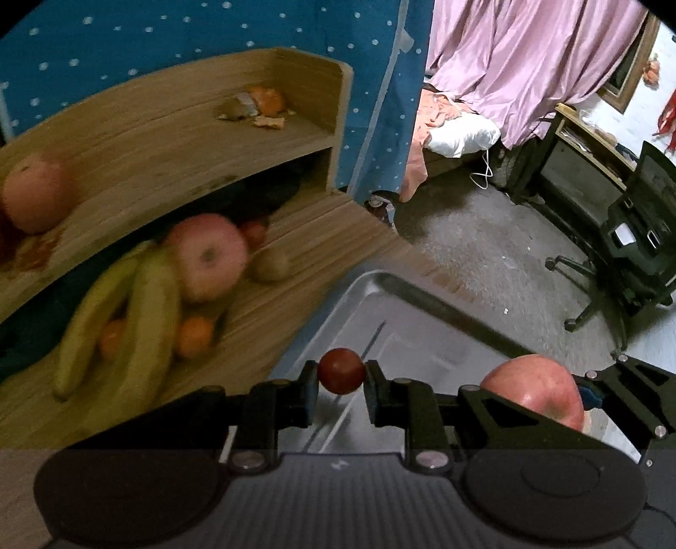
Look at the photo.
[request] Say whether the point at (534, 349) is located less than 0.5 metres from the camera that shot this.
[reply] yes
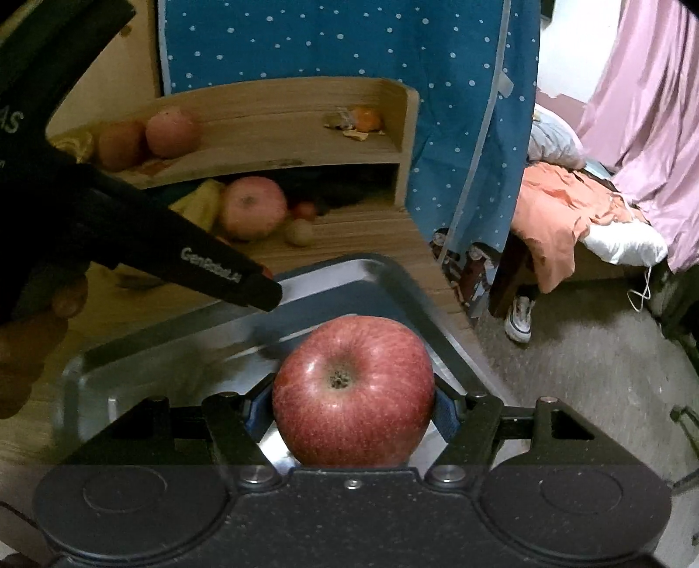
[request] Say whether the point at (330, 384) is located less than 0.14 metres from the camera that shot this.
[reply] yes
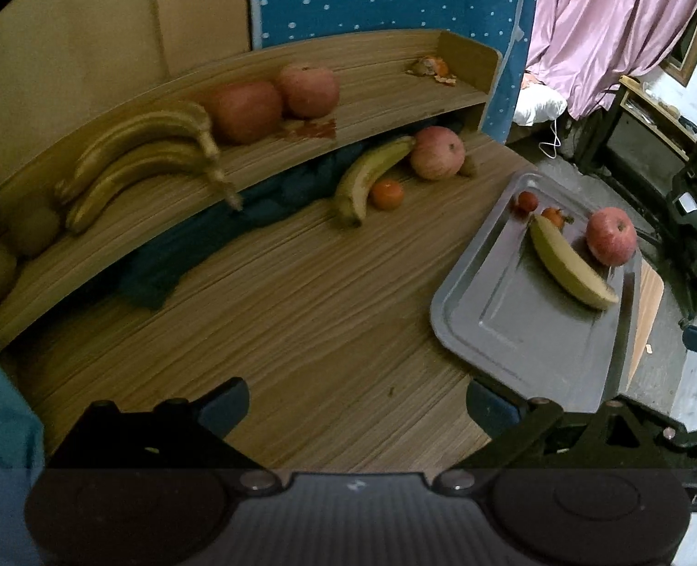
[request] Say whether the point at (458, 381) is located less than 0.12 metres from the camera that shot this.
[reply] no
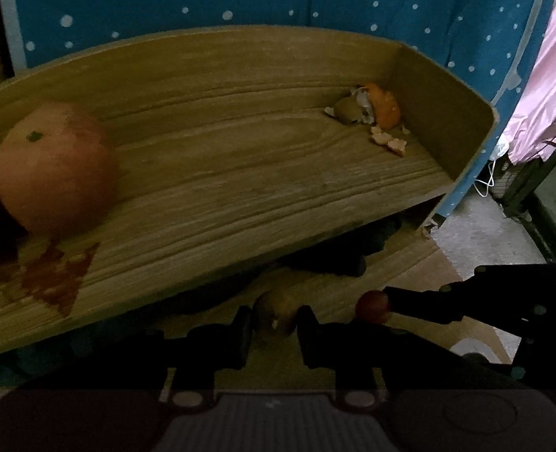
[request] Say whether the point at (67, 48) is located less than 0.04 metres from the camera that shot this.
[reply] no
